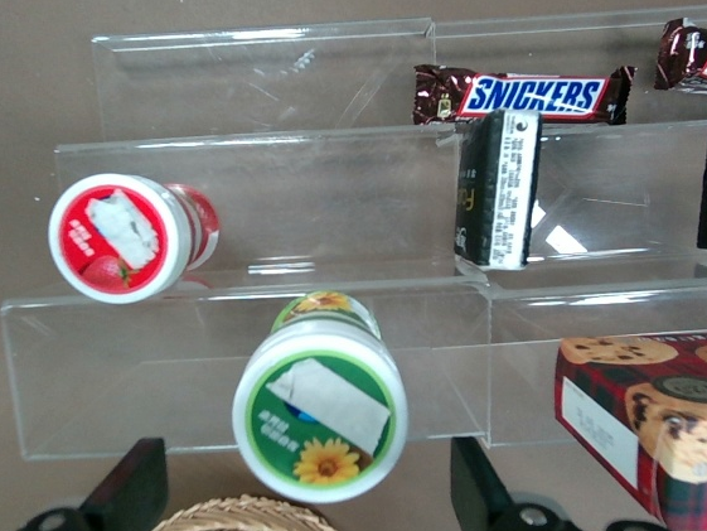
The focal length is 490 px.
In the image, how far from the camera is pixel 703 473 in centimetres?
15.1

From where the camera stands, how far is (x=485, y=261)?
0.774ft

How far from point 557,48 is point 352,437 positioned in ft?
1.107

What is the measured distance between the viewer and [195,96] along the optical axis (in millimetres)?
356

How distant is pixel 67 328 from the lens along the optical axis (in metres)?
0.224

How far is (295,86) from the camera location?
35.8 cm

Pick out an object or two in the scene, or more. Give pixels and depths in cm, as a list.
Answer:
- red gum [120,237]: 19.6 cm

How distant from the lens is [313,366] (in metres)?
0.142

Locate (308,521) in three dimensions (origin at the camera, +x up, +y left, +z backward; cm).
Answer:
(-19.8, 3.5, -36.8)

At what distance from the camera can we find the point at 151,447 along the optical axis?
0.130m

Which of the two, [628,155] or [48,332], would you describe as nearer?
[48,332]

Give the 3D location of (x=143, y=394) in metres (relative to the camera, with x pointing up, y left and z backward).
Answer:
(-0.063, 0.103, -0.233)

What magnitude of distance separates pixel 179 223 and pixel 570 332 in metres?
0.186

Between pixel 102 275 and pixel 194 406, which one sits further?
pixel 194 406

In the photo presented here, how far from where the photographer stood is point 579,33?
0.361 metres

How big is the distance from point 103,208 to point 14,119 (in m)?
0.235

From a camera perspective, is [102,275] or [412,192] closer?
[102,275]

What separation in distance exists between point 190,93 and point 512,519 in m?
0.349
